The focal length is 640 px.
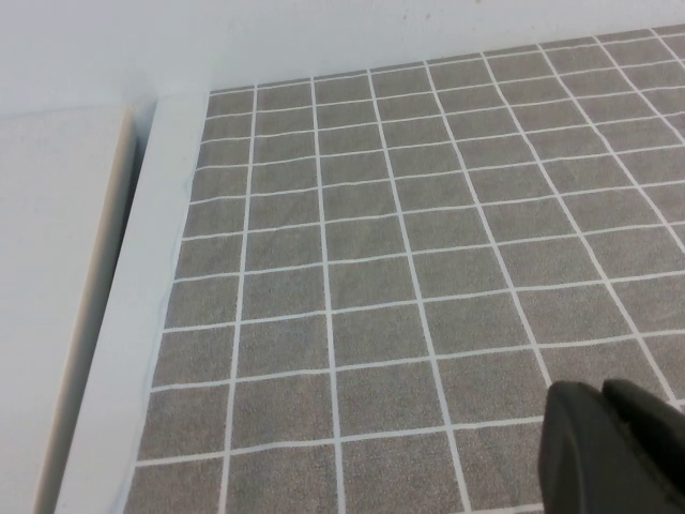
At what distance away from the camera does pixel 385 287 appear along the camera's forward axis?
0.362 m

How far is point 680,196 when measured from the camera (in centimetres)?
39.4

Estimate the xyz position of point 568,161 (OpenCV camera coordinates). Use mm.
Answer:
(153, -70, 434)

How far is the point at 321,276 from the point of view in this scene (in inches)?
14.74

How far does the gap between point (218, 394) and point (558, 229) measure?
216 millimetres

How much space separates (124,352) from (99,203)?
15.2cm

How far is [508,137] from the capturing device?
1.522 ft

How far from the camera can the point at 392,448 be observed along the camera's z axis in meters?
0.285

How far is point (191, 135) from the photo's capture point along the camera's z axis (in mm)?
516

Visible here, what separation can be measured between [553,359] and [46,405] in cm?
25.1

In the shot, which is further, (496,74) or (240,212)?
(496,74)

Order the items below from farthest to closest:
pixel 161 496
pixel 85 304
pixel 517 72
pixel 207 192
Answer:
pixel 517 72 > pixel 207 192 > pixel 85 304 > pixel 161 496

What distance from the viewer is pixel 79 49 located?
53.5 centimetres

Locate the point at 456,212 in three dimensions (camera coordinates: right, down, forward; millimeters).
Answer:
(74, -34, 406)

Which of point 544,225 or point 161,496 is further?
point 544,225

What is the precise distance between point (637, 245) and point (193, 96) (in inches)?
15.04

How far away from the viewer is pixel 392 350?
0.326 m

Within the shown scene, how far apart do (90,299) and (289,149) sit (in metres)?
0.182

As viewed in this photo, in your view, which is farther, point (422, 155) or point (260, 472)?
point (422, 155)

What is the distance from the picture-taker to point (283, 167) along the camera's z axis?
0.466 metres

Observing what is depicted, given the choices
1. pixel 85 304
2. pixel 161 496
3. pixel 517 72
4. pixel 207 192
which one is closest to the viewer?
pixel 161 496

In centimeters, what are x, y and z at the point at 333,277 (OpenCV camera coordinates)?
(-0.3, 0.7, 37.3)

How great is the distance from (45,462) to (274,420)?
4.22 inches
